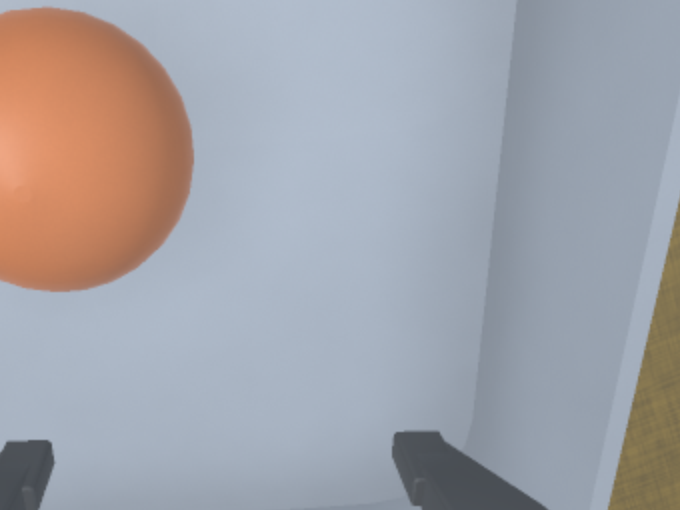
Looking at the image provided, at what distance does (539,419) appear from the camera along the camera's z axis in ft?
0.63

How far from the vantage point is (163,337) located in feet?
0.67

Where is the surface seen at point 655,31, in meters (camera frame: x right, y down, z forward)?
(0.057, -0.042, 0.138)

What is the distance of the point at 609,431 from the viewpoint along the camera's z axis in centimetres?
16.1

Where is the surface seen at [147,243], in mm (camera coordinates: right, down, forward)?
(-45, -2, 139)

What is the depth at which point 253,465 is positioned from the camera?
23.2 cm

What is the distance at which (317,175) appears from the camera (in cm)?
19.6

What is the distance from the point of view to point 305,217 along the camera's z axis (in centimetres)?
20.0

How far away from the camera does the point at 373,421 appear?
0.23 m

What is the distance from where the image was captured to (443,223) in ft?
0.69
